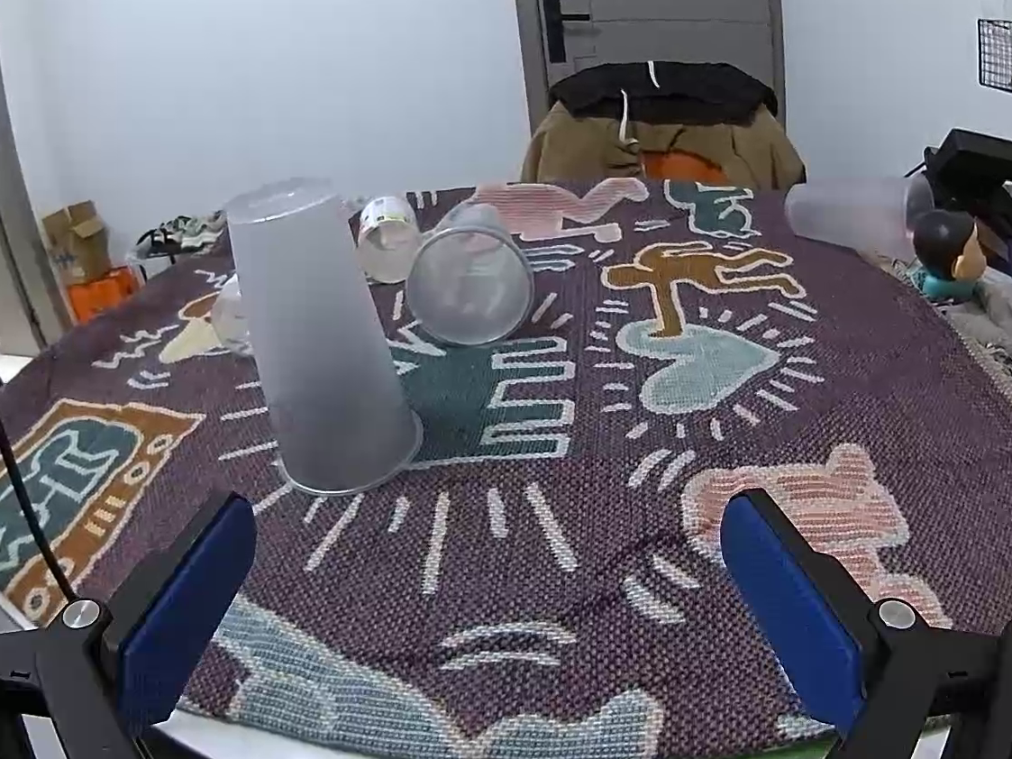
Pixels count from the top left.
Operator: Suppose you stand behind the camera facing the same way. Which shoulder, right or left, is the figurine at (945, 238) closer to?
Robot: Right.
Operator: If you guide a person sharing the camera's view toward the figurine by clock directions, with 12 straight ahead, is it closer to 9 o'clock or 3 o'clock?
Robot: 3 o'clock.
